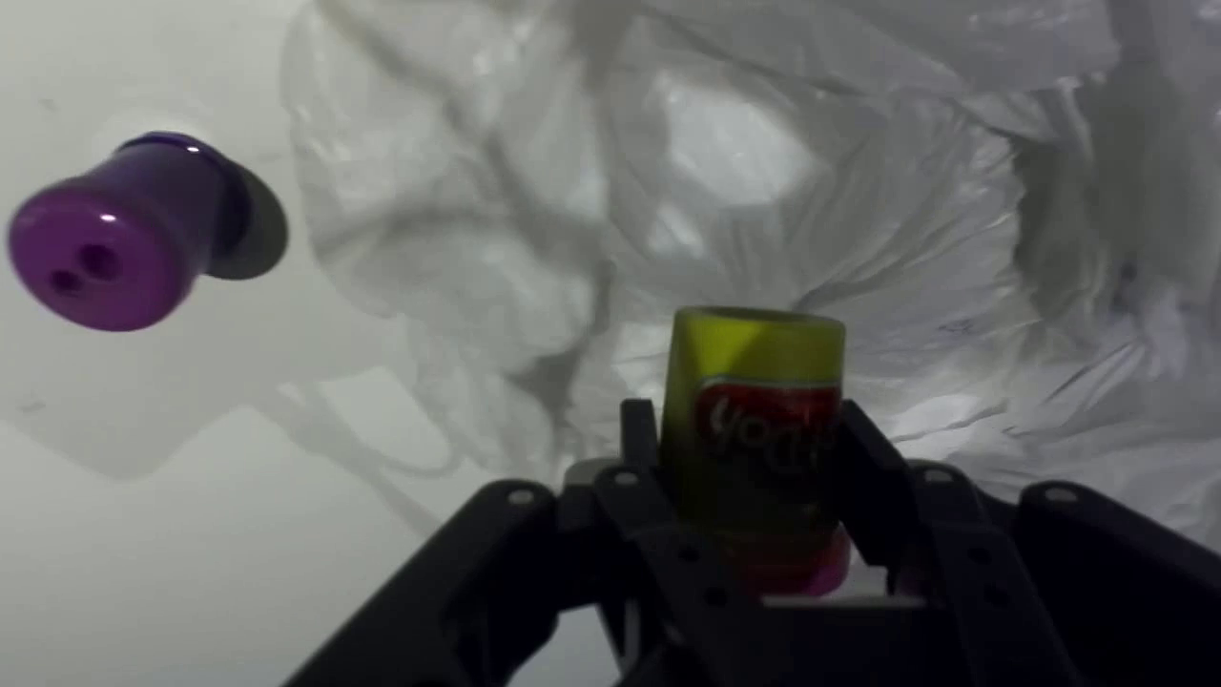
depth at the small jar (inches) = 5.9
the purple shaker measured width (inches) = 2.0
sensor-to-purple shaker distance (inches) = 7.7
